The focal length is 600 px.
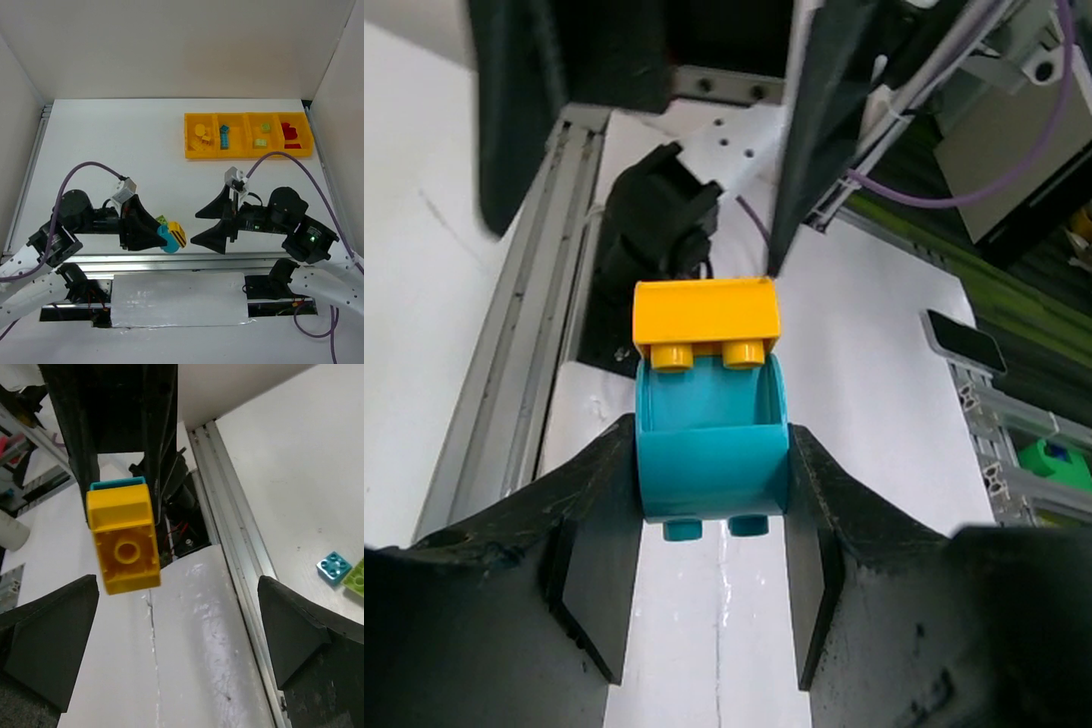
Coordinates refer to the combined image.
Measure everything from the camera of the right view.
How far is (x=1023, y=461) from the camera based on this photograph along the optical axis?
769 mm

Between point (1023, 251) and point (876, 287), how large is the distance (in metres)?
3.095

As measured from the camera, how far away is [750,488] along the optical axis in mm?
127

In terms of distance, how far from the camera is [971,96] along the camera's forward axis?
11.975 ft

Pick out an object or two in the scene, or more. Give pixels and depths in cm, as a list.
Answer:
- yellow brick (704, 317): 13.1 cm
- blue brick (709, 438): 12.6 cm

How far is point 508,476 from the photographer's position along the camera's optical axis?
16.95 inches

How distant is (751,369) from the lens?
137 millimetres

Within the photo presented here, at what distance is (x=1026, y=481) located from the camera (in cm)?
71.7

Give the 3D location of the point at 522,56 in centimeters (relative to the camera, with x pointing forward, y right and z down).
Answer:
(18.1, -6.2, -9.3)

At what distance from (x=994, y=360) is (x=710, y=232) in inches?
21.73

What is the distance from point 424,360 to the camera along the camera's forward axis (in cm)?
43.8

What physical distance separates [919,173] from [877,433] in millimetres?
3487

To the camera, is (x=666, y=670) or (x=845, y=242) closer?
(x=666, y=670)

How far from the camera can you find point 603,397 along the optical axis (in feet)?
1.609

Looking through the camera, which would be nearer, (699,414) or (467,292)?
(699,414)

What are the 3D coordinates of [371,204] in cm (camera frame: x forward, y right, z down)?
(49.1, -29.3, -13.1)

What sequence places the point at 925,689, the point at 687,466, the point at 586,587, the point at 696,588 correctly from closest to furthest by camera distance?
1. the point at 925,689
2. the point at 586,587
3. the point at 687,466
4. the point at 696,588

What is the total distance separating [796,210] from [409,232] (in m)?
0.435
